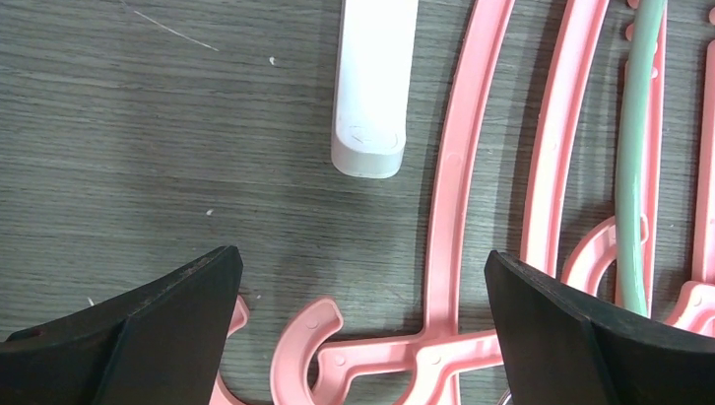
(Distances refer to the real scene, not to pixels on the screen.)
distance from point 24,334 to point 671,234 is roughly 257 millimeters
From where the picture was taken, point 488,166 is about 200 millimeters away.
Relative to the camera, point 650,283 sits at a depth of 206 millimeters.
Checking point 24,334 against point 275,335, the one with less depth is point 24,334.
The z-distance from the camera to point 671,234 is 211 millimeters.
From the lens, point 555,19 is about 192 millimeters away.
